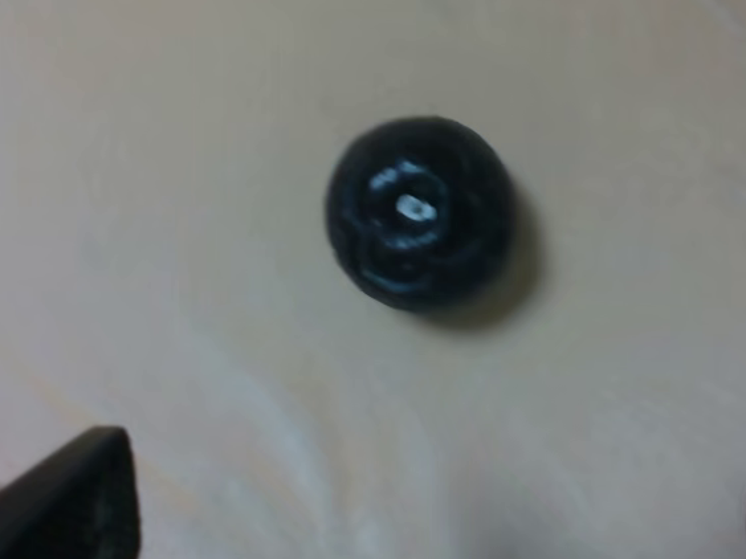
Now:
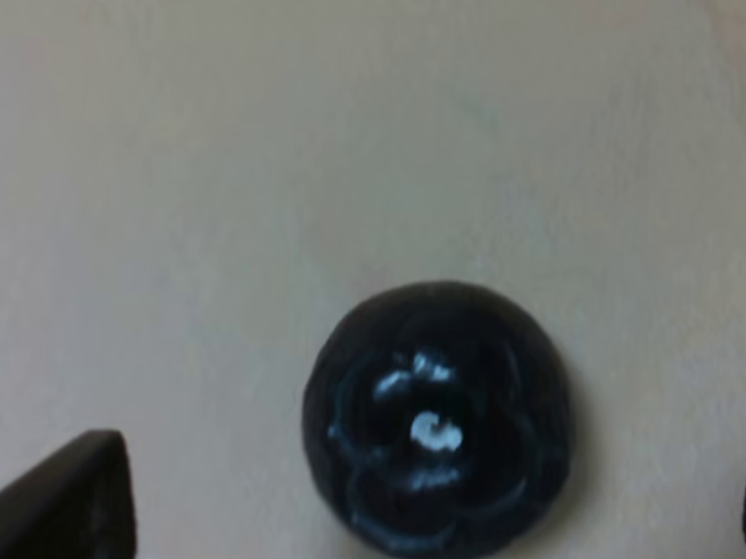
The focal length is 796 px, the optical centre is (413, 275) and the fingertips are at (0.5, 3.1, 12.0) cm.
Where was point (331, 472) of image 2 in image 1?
[346, 242]
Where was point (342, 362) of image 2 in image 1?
[348, 170]
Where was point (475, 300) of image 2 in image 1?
[439, 123]
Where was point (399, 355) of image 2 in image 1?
[387, 159]
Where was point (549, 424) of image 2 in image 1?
[493, 201]
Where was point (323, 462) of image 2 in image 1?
[340, 238]
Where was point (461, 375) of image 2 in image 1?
[431, 170]
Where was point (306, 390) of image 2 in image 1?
[325, 195]
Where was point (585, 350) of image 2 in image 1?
[530, 175]
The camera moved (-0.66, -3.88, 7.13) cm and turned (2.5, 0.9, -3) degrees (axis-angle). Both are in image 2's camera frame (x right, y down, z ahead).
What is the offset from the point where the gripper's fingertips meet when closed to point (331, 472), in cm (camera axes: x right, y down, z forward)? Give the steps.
In image 1: (346, 242)
Lens distortion: small
With the camera's turn undone = (346, 242) rotated by (-2.5, -0.9, 3) degrees = (334, 273)
Parallax in y = 273 - 472 = -199 px
Pixels from centre = 273 - 275 = -2 px
Depth = (focal length * move down - pixels from centre * move ahead) / parallax = (796 * (-3.88) - (-2) * 7.13) / (-199) = (-3088.48 - (-14.26)) / (-199) = -3074.22 / (-199) = 15.4 cm
Right of the camera = (x - centre x) * depth / focal length = (331 - 413) * 15.4 / 796 = -1.6 cm
Down from the camera = (y - centre y) * depth / focal length = (472 - 275) * 15.4 / 796 = 3.8 cm
From the fingertips = (right, down, depth) - fingertips = (-1.6, 3.8, 15.4) - (0.5, 3.1, 12.0) = (-2.1, 0.7, 3.4) cm
Between the fingers? no
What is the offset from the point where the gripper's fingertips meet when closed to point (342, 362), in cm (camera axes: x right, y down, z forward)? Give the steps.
In image 1: (348, 170)
Lens distortion: small
With the camera's turn undone = (348, 170) rotated by (-2.5, -0.9, 3) degrees = (340, 201)
Parallax in y = 201 - 362 = -161 px
Pixels from centre = 201 - 275 = -74 px
Depth = (focal length * move down - pixels from centre * move ahead) / parallax = (796 * (-3.88) - (-74) * 7.13) / (-161) = (-3088.48 - (-527.62)) / (-161) = -2560.86 / (-161) = 15.9 cm
Right of the camera = (x - centre x) * depth / focal length = (342 - 413) * 15.9 / 796 = -1.4 cm
Down from the camera = (y - centre y) * depth / focal length = (362 - 275) * 15.9 / 796 = 1.7 cm
From the fingertips = (right, down, depth) - fingertips = (-1.4, 1.7, 15.9) - (0.5, 3.1, 12.0) = (-1.9, -1.4, 3.9) cm
Between the fingers? no
